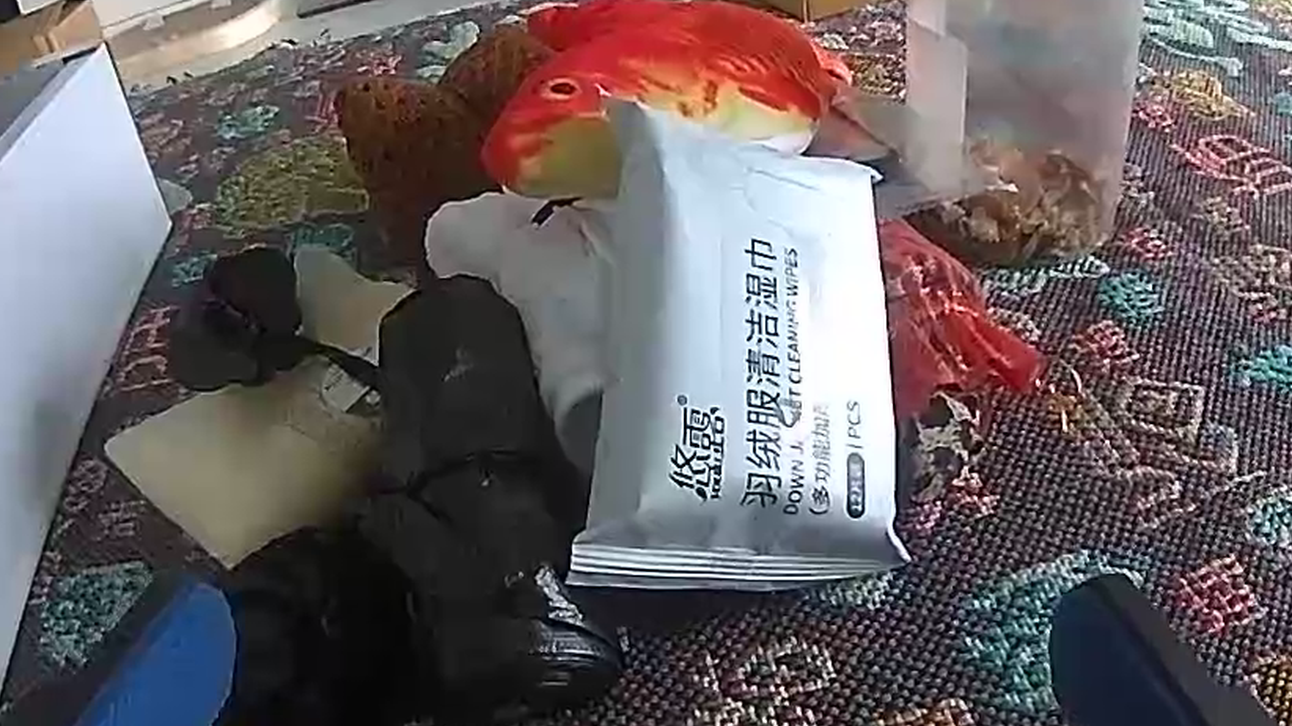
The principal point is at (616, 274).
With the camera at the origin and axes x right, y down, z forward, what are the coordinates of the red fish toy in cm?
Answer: (0.9, -6.4, 27.2)
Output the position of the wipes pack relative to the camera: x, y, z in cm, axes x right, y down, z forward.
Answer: (2.5, 1.8, 21.1)
